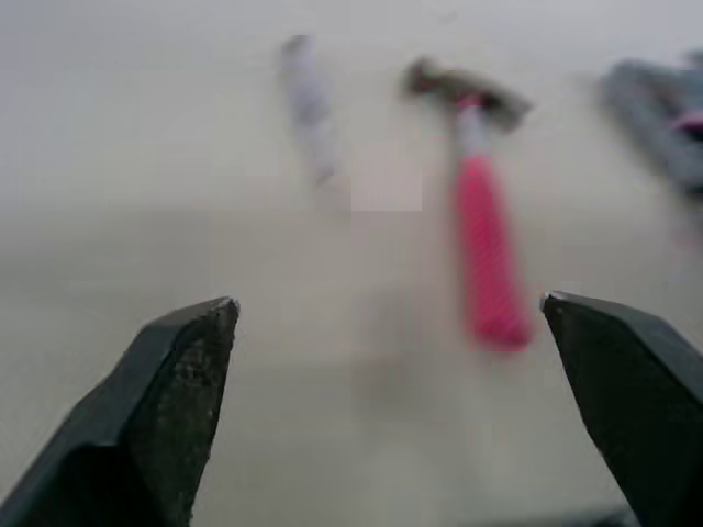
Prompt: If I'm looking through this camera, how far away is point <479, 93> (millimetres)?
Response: Point <479, 93> sits about 229 mm away.

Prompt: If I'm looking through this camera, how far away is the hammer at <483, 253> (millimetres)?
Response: The hammer at <483, 253> sits about 165 mm away.

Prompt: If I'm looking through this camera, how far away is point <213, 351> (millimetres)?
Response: Point <213, 351> sits about 85 mm away.

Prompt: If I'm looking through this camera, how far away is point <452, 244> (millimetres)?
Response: Point <452, 244> sits about 173 mm away.

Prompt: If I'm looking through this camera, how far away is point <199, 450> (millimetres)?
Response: Point <199, 450> sits about 75 mm away.

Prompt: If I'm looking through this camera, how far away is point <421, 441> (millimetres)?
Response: Point <421, 441> sits about 125 mm away.

